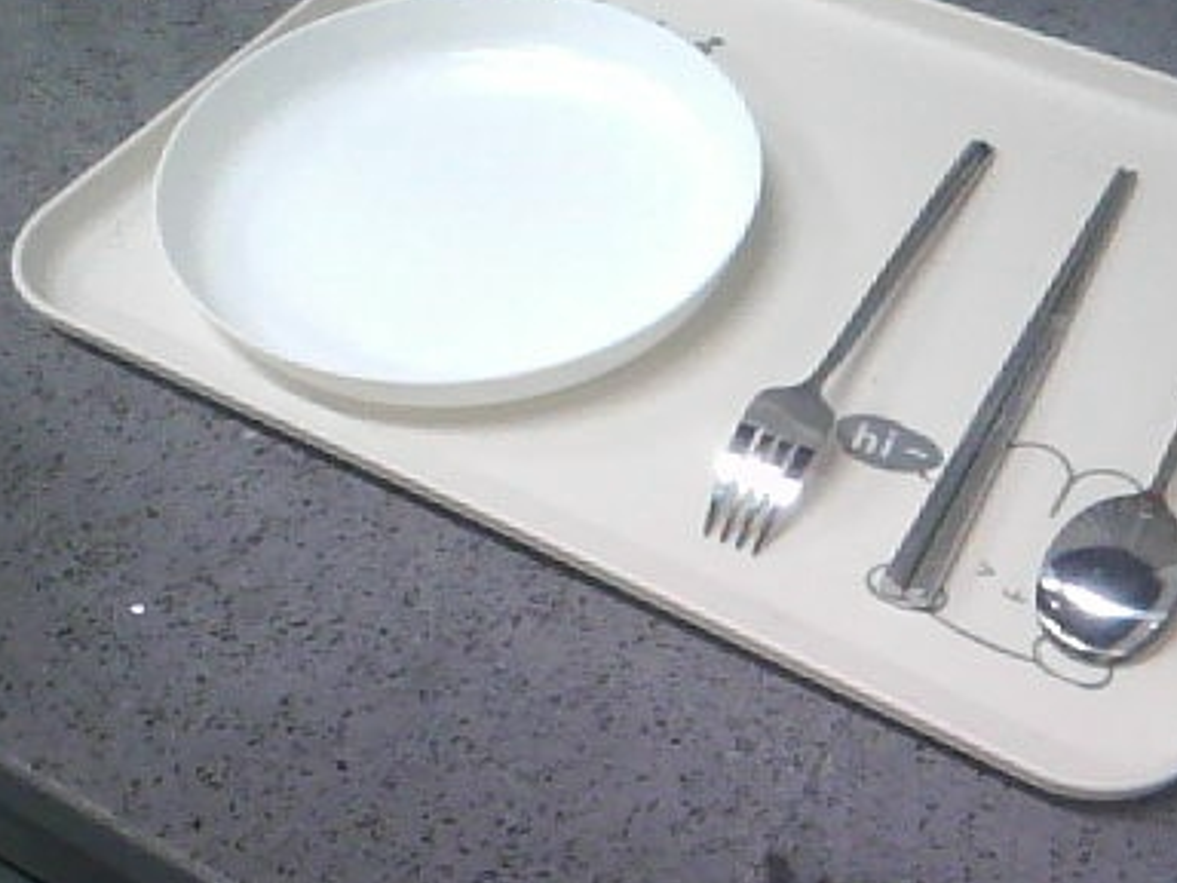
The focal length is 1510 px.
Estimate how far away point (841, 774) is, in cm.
36.7
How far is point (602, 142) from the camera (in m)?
0.494
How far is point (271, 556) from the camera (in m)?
0.404
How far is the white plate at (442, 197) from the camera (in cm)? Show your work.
True size ~ 18.4 cm
Edges: (154, 197), (758, 197)
Size in pixels = 758 - 154 = 604 px
Depth = focal length * true size / size in pixels = 1510 * 18.4 / 604 = 46.0 cm
